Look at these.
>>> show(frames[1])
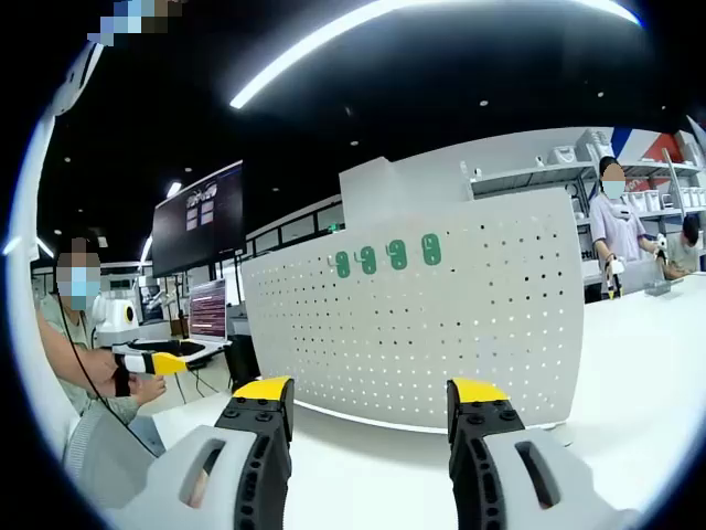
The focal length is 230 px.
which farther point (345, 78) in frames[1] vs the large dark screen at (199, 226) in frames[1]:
point (345, 78) in frames[1]
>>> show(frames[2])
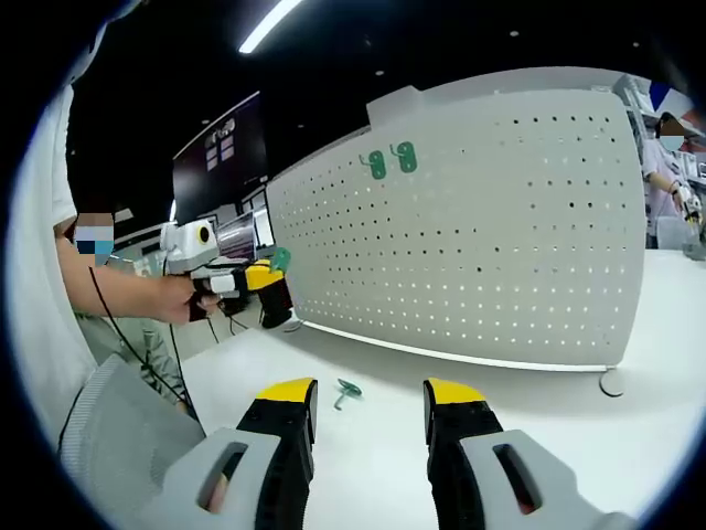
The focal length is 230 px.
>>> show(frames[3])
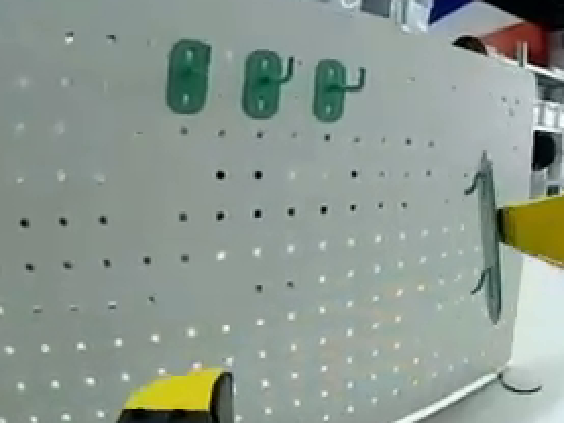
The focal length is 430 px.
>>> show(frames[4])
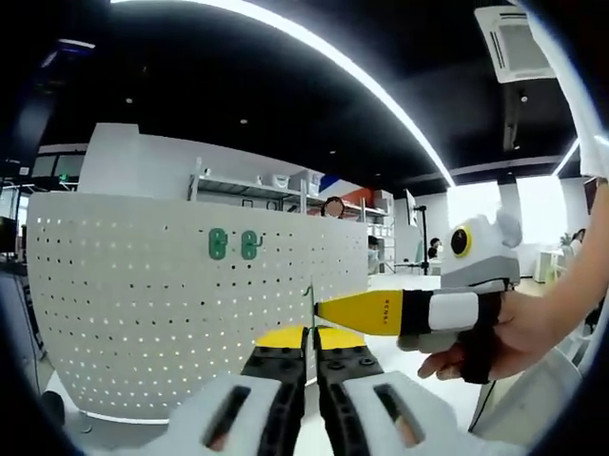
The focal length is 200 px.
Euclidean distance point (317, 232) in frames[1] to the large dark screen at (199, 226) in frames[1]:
142.1 in
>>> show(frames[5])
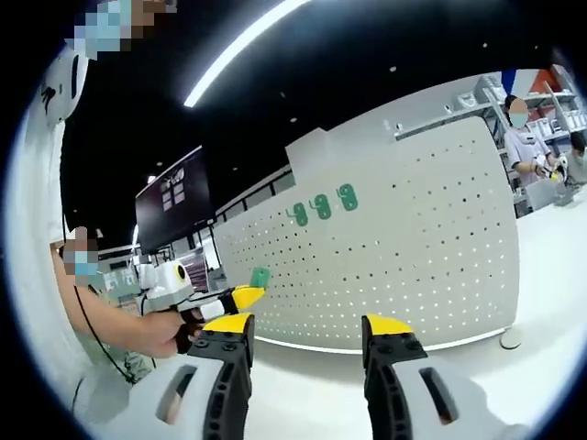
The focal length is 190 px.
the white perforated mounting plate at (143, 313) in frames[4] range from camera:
7.2 in
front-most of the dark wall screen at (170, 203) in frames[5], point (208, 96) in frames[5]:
the dark wall screen at (170, 203) in frames[5]
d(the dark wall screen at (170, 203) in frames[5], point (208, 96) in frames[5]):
69.5 in
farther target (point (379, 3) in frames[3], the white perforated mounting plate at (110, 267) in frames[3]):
point (379, 3) in frames[3]
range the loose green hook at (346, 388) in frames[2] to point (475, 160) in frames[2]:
14.2 in
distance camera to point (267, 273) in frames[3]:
11.7 in
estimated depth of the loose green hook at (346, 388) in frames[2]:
12.7 in
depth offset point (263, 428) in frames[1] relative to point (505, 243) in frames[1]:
-8.3 in
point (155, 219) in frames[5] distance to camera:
30.0 in
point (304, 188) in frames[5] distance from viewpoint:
14.2 in
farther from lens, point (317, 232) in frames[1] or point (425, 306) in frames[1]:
point (317, 232) in frames[1]
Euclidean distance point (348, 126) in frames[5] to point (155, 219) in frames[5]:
112.1 in
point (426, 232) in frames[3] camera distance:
14.1 in
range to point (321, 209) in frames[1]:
160.7 in
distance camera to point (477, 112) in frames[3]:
14.4 in
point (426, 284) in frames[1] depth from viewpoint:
13.0 in
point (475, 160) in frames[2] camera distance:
9.4 in
